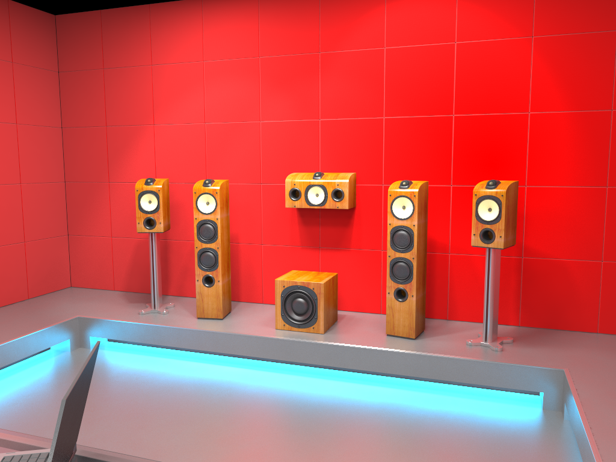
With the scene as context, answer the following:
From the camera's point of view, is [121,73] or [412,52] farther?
[121,73]

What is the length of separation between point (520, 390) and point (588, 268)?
1.00 meters

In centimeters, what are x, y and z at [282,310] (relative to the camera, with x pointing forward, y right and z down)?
(373, -18, 56)

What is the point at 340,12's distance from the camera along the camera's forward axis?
3.97 metres

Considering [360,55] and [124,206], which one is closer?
[360,55]

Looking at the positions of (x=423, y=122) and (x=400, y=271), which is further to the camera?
(x=423, y=122)

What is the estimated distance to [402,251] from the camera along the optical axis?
11.5ft

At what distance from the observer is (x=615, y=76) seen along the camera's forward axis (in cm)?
344

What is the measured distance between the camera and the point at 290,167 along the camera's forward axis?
13.9ft

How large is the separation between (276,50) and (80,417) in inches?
136

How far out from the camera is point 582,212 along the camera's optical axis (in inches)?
142

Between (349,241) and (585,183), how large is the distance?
1684 millimetres

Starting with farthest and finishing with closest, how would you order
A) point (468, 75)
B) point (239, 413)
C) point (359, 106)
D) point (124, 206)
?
1. point (124, 206)
2. point (359, 106)
3. point (468, 75)
4. point (239, 413)

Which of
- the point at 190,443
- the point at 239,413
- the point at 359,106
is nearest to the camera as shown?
the point at 190,443

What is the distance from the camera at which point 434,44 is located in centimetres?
378

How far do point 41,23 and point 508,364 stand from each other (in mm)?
4623

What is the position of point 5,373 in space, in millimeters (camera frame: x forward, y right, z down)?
(3622, -2057, 970)

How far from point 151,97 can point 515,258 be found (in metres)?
3.21

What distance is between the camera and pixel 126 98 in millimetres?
4665

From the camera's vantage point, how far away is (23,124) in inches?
178

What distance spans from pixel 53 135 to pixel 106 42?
0.97 metres

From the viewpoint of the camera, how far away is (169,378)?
3.54 m

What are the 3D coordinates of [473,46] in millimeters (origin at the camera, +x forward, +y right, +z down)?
(3698, 1149, -1278)
